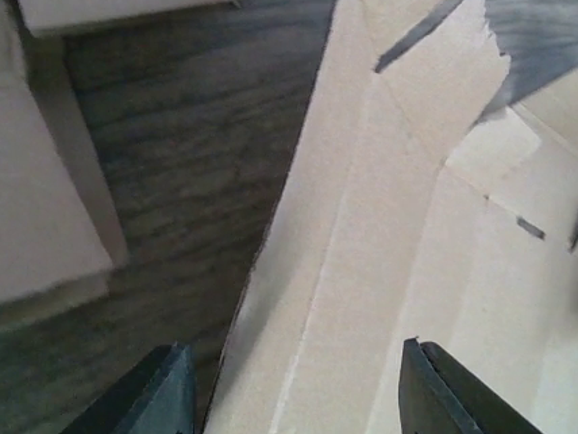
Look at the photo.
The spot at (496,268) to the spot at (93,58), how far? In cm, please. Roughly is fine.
21 centimeters.
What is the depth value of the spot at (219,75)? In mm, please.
176 millimeters.
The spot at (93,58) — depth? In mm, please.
152 millimeters.
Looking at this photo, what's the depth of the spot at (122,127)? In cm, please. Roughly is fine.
16 centimeters.
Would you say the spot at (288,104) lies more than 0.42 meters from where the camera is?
No.
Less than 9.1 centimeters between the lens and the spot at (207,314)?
No.
